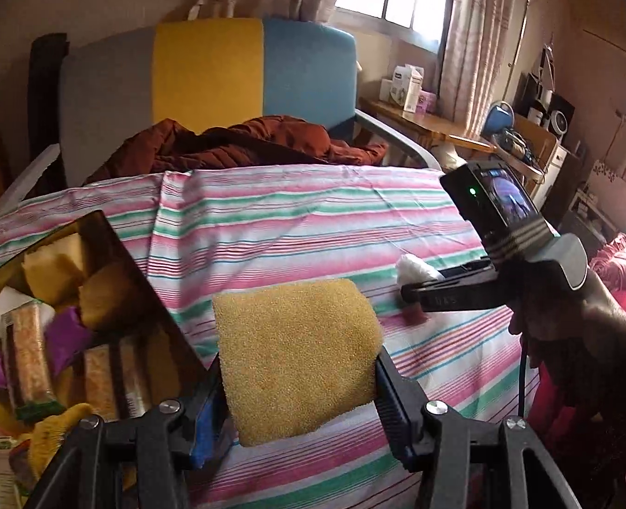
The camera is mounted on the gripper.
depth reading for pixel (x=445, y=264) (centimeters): 36.8
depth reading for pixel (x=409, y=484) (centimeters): 14.8
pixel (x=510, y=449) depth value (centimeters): 4.9
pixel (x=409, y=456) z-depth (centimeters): 5.9
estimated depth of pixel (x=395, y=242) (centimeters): 38.5
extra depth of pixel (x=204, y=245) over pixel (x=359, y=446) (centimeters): 14.2
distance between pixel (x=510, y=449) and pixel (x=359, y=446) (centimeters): 15.1
